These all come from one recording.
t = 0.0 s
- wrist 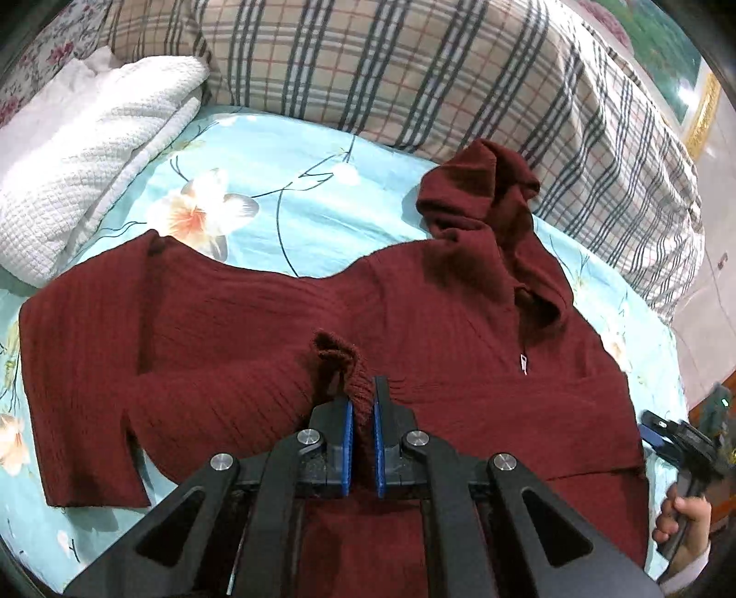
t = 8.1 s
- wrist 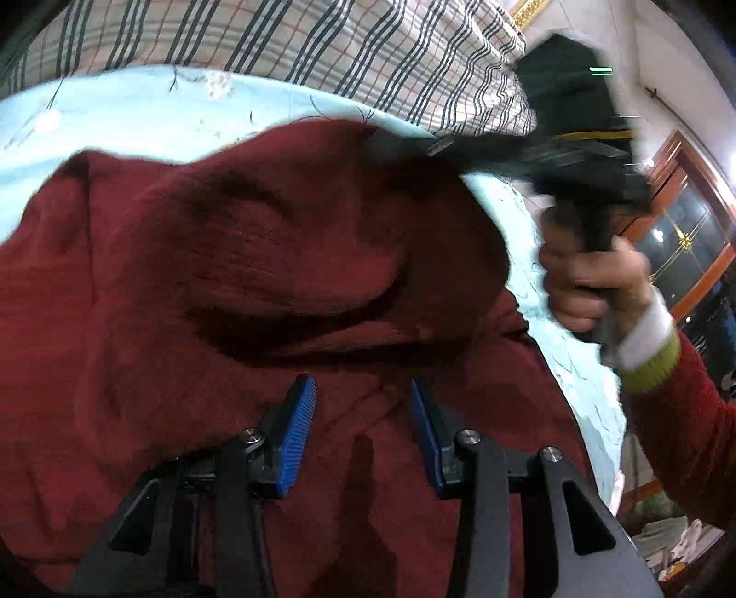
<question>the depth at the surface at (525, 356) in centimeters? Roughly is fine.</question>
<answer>25</answer>
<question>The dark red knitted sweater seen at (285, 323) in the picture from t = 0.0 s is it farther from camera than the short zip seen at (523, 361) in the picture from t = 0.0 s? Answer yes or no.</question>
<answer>no</answer>
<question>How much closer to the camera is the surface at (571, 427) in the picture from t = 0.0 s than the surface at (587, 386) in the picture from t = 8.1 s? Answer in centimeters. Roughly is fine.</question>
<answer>9</answer>
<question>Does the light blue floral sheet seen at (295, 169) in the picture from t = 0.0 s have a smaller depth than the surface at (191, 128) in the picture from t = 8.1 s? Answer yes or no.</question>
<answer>no</answer>
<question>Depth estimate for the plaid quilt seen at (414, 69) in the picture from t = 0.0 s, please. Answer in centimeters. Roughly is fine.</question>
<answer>24</answer>
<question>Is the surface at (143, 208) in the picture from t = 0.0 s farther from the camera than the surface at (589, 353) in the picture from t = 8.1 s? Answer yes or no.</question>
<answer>no</answer>
